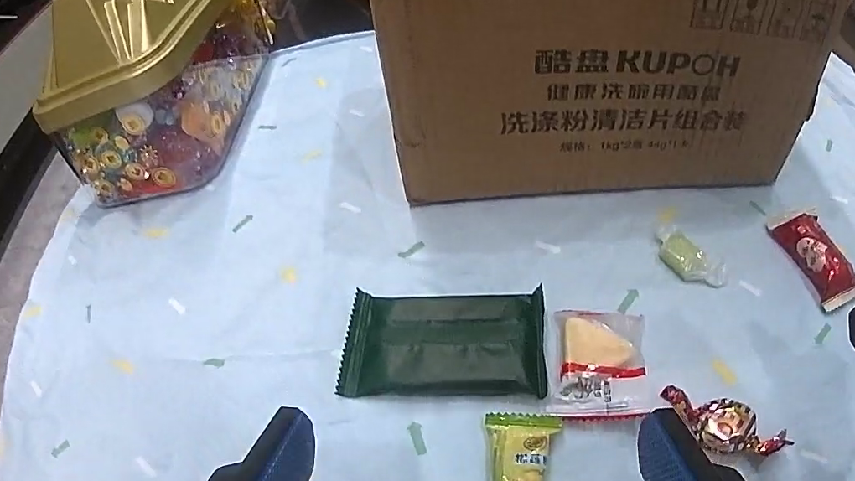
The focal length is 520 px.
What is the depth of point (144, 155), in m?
0.28
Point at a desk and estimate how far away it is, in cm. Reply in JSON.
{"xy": [164, 381], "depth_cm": 22.7}
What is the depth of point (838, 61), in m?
0.39
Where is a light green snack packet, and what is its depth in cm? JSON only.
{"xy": [520, 465], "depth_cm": 18.7}
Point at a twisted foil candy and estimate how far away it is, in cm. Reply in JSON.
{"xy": [726, 425], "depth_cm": 18.9}
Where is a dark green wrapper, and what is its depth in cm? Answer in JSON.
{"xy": [443, 341], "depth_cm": 22.6}
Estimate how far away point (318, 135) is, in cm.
33.3
